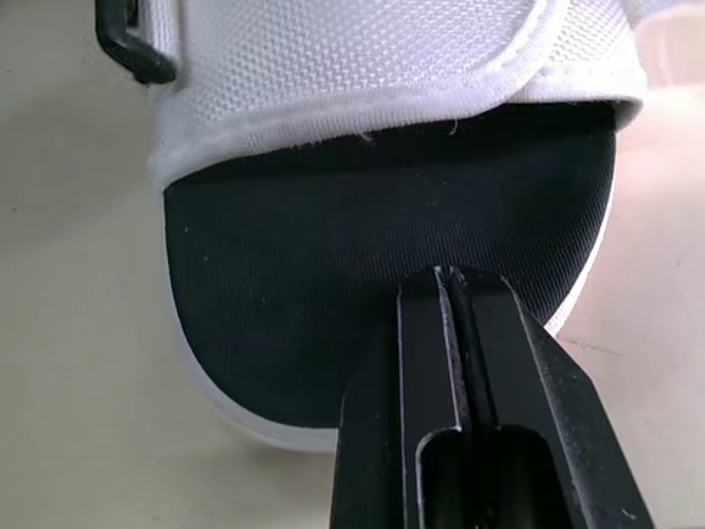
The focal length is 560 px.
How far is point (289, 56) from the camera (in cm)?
9.3
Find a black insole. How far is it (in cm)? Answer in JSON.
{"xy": [292, 245], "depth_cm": 10.5}
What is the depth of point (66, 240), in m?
0.14
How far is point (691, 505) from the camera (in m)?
0.10
